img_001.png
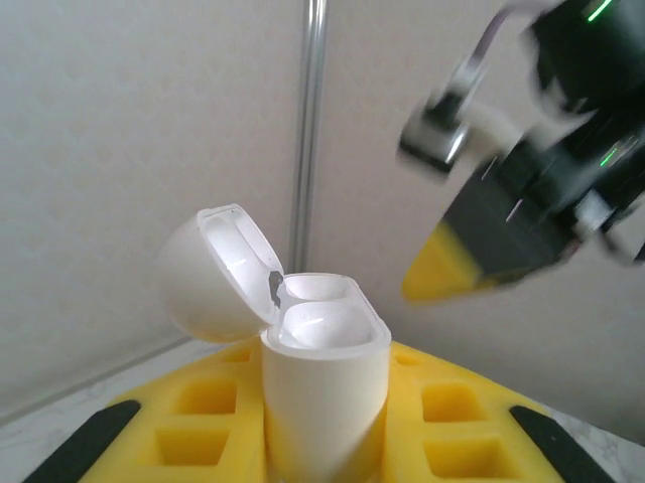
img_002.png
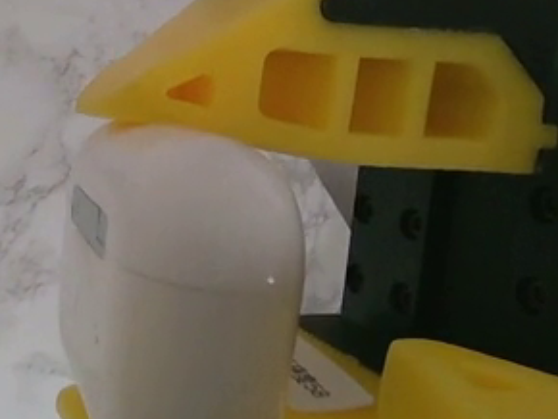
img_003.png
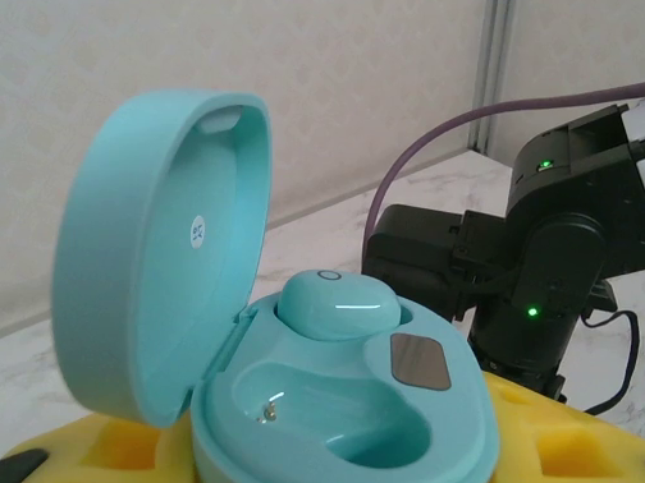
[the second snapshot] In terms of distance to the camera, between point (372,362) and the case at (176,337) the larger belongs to point (372,362).
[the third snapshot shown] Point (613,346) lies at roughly 51cm from the camera.
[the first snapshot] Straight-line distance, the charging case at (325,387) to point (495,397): 3cm.
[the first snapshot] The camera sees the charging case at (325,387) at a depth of 6cm.
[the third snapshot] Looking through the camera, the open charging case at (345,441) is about 6cm away.
